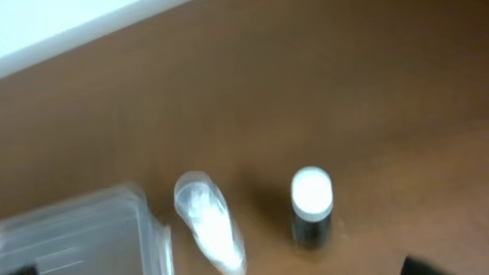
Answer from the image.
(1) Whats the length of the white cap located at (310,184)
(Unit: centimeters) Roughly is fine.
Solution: 4 centimetres
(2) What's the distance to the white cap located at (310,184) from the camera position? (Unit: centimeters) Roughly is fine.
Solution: 26 centimetres
